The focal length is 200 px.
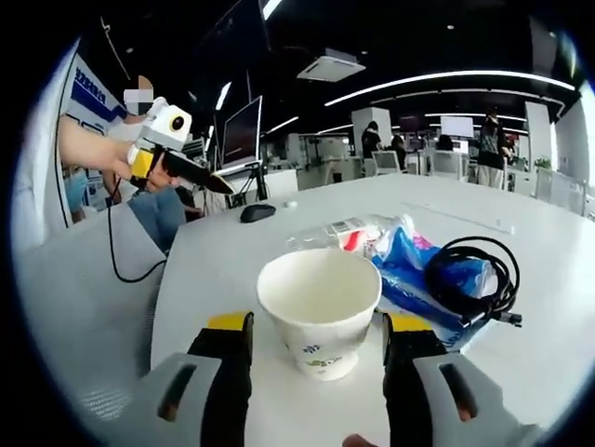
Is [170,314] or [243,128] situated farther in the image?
[243,128]

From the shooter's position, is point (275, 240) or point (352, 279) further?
point (275, 240)

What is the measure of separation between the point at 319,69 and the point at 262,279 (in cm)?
359.8

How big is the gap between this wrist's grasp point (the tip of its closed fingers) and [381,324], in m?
0.07

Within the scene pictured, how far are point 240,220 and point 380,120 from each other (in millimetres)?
5489

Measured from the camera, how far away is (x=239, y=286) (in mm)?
234

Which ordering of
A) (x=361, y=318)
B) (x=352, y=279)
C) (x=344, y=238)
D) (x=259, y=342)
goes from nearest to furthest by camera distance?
1. (x=361, y=318)
2. (x=352, y=279)
3. (x=259, y=342)
4. (x=344, y=238)

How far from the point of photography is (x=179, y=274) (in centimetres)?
27.1

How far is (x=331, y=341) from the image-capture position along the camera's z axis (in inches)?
3.27

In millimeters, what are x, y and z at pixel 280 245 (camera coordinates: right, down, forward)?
(-57, 29, 338)

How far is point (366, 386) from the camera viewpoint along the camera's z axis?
0.10 m

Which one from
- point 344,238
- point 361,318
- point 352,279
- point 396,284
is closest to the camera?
point 361,318

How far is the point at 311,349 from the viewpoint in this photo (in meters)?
0.09

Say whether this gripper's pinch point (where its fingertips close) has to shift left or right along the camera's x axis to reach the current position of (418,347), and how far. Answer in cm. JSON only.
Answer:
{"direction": "right", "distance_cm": 3.6}

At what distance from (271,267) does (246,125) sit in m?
0.69

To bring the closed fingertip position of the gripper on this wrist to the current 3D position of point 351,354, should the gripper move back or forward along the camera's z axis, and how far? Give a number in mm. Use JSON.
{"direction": "back", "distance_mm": 29}

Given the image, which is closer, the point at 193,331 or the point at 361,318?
the point at 361,318

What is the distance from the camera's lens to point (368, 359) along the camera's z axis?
0.403 feet

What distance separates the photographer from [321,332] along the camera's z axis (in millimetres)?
79

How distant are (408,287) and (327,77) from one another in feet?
12.85

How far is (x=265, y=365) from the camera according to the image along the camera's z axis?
0.416 feet

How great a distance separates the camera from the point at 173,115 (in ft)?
0.64

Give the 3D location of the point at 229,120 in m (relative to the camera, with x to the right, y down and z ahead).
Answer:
(-0.385, -0.497, 0.744)

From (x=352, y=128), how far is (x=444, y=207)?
5649mm

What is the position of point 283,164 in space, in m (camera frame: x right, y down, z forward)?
(-0.802, -1.729, 5.045)

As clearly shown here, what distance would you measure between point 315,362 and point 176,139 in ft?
1.08

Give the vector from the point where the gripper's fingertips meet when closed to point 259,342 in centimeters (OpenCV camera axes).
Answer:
(-5.9, 4.7, 2.3)
